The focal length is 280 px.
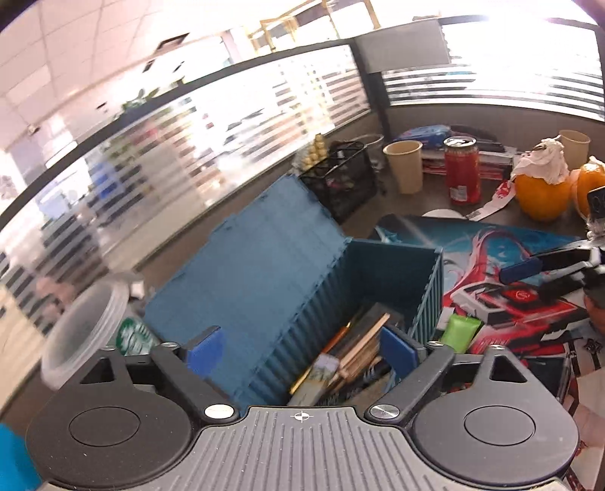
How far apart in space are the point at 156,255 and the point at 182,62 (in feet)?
12.43

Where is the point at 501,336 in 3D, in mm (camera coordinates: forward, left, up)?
(239, -214, -85)

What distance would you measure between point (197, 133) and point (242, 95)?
0.11 meters

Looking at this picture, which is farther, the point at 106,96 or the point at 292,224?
the point at 106,96

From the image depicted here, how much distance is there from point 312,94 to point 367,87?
19.3cm

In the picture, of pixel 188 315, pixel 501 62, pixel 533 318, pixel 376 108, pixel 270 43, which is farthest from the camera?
pixel 270 43

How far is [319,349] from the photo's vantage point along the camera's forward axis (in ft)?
0.92

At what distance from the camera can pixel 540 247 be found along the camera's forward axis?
0.964 feet

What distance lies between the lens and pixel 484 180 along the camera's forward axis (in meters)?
0.46

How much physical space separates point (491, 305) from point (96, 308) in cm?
47.0

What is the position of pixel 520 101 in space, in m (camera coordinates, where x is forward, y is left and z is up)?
(0.389, -0.460, 0.333)

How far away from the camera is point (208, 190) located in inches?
17.77

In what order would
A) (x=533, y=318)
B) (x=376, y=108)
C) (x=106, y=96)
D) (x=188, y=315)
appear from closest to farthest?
(x=188, y=315) → (x=533, y=318) → (x=376, y=108) → (x=106, y=96)

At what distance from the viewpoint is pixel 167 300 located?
200mm

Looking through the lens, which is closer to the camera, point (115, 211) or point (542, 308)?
point (542, 308)

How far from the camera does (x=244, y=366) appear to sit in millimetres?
223

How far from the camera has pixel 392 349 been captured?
0.395 feet

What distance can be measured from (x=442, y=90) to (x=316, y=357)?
633 mm

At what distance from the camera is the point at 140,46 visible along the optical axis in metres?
2.14

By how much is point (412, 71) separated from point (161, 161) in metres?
0.59

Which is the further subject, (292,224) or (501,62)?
(501,62)

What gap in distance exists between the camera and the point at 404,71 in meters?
0.54

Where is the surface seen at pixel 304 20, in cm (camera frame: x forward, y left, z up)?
(296.3, -0.8, 345.6)
